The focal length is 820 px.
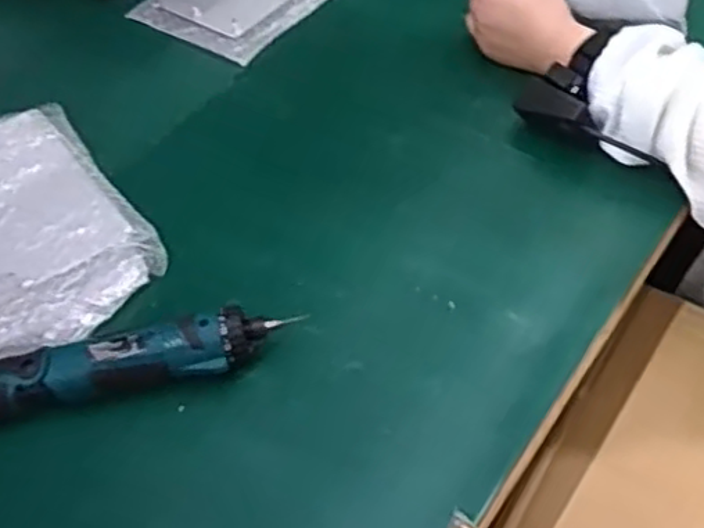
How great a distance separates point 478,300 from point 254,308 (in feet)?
0.52

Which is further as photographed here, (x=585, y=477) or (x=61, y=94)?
(x=61, y=94)

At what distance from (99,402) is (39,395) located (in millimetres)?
35

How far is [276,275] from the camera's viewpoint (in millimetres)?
606

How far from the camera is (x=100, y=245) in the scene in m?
0.61

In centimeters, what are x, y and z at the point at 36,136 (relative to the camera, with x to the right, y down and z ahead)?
(-25.3, -10.3, 68.9)

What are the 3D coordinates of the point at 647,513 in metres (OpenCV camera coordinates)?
(0.218, 0.184, 0.589)

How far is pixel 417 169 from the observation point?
67.0 cm

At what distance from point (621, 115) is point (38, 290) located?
44.0 cm

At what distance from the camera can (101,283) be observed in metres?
0.59

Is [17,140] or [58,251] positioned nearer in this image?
[58,251]

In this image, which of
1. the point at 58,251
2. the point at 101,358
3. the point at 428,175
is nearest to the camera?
the point at 101,358

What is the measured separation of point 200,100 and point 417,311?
0.987ft

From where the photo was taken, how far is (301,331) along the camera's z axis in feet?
1.87

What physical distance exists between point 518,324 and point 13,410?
32.8 centimetres

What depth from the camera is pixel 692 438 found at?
61.6 cm

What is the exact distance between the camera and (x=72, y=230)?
614 mm

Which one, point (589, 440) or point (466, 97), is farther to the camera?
point (466, 97)

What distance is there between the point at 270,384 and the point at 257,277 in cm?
9.0

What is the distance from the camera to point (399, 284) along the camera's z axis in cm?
59.2

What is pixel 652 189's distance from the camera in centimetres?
62.0

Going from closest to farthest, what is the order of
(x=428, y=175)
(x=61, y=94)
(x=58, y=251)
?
(x=58, y=251) < (x=428, y=175) < (x=61, y=94)

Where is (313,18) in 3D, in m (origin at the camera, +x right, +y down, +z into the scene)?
(-0.036, -0.239, 0.805)
